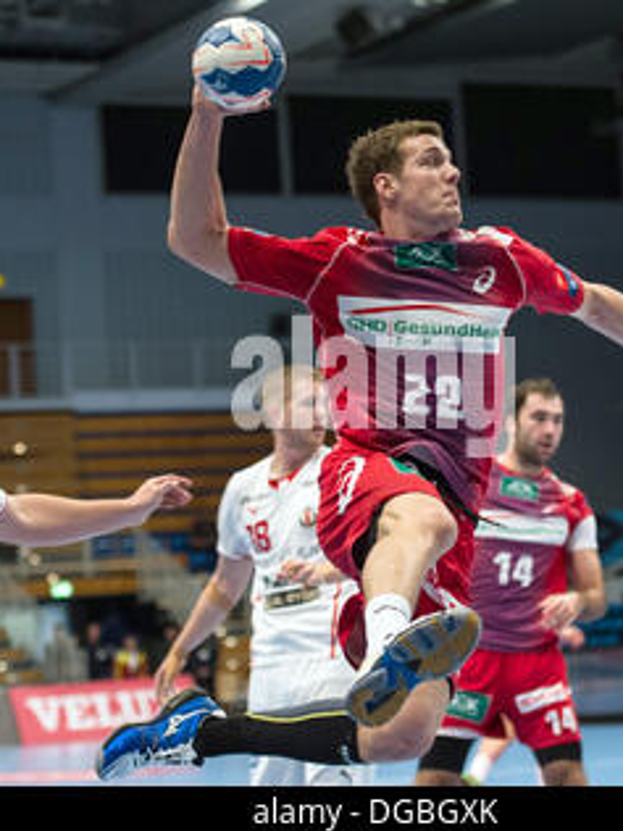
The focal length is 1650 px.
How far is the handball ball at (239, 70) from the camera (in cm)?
453.1
